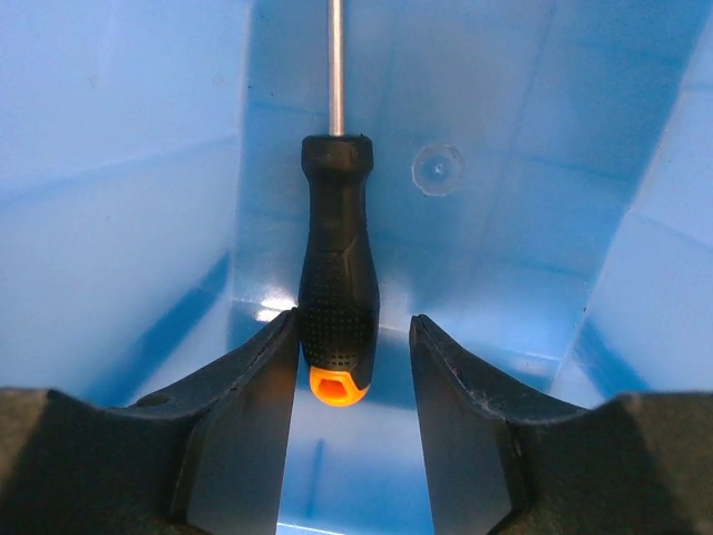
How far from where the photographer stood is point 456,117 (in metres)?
0.134

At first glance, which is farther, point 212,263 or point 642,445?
point 212,263

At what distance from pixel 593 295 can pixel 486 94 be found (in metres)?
0.078

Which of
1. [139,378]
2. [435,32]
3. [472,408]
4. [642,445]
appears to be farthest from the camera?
[435,32]

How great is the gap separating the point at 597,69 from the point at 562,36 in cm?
1.5

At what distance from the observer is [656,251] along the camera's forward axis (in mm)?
127

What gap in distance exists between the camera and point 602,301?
0.147 m

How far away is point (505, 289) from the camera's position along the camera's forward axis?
6.03 inches

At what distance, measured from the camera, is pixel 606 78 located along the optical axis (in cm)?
12.7

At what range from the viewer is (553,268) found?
14.9cm

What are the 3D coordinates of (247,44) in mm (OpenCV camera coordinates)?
(-33, -66, 130)

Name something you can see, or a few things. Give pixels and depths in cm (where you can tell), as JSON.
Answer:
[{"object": "blue bin", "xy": [135, 167]}, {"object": "screwdriver", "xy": [337, 302], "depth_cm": 12.7}]

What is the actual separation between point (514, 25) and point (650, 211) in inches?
2.72

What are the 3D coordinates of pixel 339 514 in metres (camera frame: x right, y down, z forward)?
(-0.007, 0.083, 0.146)

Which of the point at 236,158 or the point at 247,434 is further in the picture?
the point at 236,158

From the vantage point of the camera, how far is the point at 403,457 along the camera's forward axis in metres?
0.177

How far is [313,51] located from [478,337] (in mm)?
111

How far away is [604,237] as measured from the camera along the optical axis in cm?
14.4
